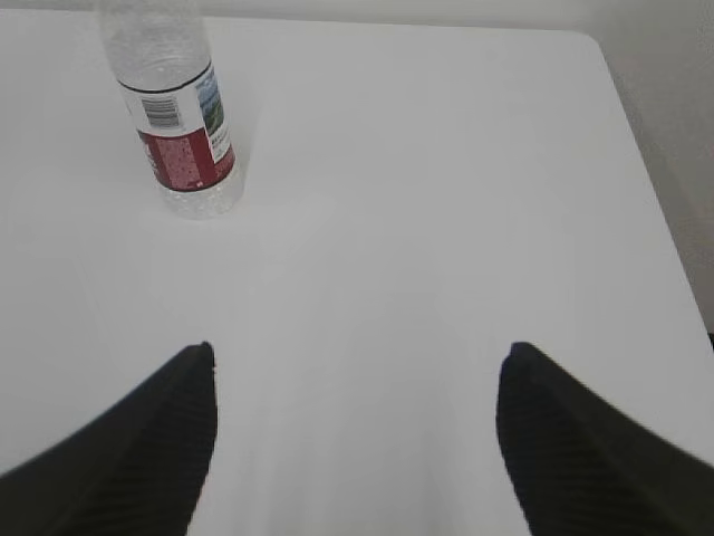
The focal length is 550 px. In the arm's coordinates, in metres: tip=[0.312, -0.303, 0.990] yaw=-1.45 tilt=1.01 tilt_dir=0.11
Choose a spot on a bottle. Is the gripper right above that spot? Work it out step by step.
Bottle: at (176, 112)
Going straight down, the gripper lands at: (340, 516)
Offset right in the image ≈ -0.108 m
Offset up in the image ≈ 0.229 m
Image right, in the arm's axes = (cos(yaw), sin(yaw)) = (cos(-1.45), sin(-1.45)) = (0.121, -0.993)
Image up, in the arm's axes = (-sin(yaw), cos(yaw)) = (0.993, 0.121)
Move = offset right · image right + offset up · image up = -0.108 · (0.121, -0.993) + 0.229 · (0.993, 0.121) = (0.214, 0.135) m
Target = tip + move = (0.312, -0.303) + (0.214, 0.135) = (0.526, -0.168) m
Length of the move = √(0.214² + 0.135²) = 0.253 m
Lined up (within 0.02 m)? 0.253 ≥ 0.02, so no
